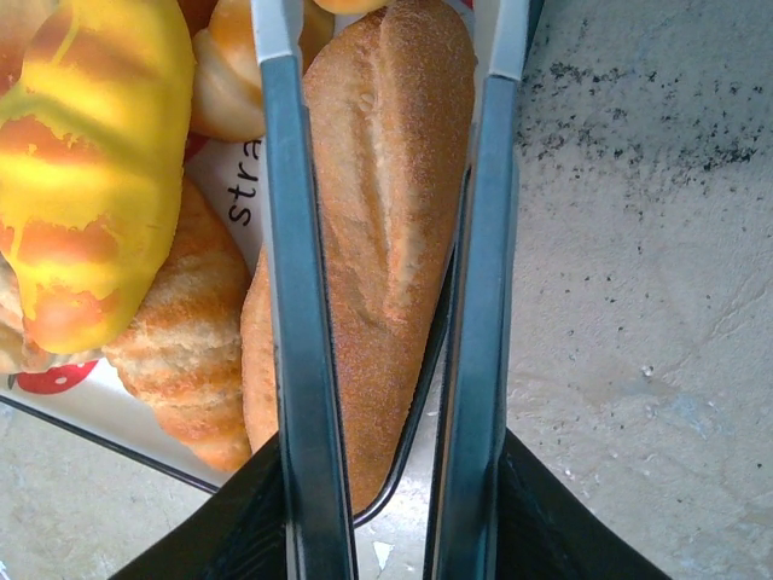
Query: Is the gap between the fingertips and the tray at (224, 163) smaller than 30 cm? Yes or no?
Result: yes
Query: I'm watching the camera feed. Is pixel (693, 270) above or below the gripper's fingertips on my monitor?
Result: Pixel (693, 270) appears above the gripper's fingertips in the image.
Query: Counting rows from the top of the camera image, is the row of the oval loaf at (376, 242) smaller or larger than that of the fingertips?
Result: The row number is smaller for the oval loaf at (376, 242).
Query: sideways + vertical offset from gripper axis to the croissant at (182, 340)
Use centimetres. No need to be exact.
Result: Move 8 cm to the left and 3 cm down.
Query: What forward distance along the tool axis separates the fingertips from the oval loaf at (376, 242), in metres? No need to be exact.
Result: 0.07 m ahead.
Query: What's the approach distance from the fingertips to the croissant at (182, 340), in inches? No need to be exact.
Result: 3 in along the approach axis.
